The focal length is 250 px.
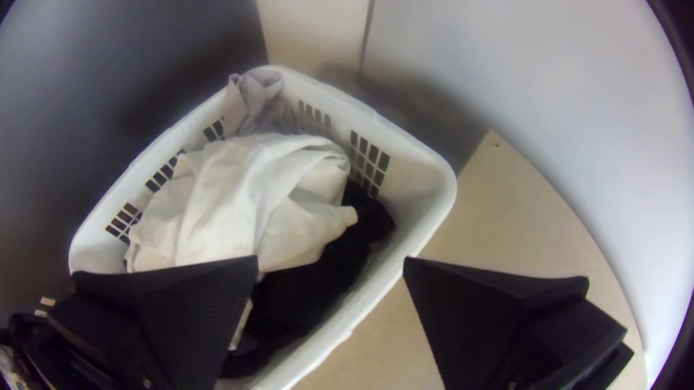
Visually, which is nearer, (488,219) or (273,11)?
(488,219)

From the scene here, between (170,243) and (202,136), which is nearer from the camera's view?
(170,243)

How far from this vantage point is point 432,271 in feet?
0.271

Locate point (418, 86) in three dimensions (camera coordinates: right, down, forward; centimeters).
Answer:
(21.7, -27.8, 53.9)

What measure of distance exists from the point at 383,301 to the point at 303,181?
0.184 metres

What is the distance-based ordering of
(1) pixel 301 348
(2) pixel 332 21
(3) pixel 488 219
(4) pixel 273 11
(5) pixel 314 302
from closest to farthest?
1. (1) pixel 301 348
2. (3) pixel 488 219
3. (5) pixel 314 302
4. (2) pixel 332 21
5. (4) pixel 273 11

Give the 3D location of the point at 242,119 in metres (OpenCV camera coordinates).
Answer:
(-0.153, -0.141, 0.404)

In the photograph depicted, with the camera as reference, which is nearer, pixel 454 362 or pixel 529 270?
pixel 454 362

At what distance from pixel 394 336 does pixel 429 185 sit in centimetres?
19.5

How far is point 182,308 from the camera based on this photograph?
54 millimetres

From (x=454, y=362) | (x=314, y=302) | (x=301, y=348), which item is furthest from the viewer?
(x=314, y=302)

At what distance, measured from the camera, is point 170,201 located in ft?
1.111

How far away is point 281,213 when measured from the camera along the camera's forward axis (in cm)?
30.8

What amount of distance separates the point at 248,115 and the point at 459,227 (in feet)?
1.235

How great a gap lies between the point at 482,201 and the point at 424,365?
0.216 meters

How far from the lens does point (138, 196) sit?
0.357 m

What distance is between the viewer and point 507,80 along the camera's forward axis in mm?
345

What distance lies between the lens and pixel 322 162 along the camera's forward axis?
1.112 feet

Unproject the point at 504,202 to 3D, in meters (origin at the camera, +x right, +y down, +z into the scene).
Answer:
(0.244, 0.004, 0.287)

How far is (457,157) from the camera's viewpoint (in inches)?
23.11

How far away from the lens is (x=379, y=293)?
9.43 inches

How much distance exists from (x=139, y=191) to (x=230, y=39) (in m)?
0.768

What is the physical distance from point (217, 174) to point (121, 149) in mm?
754
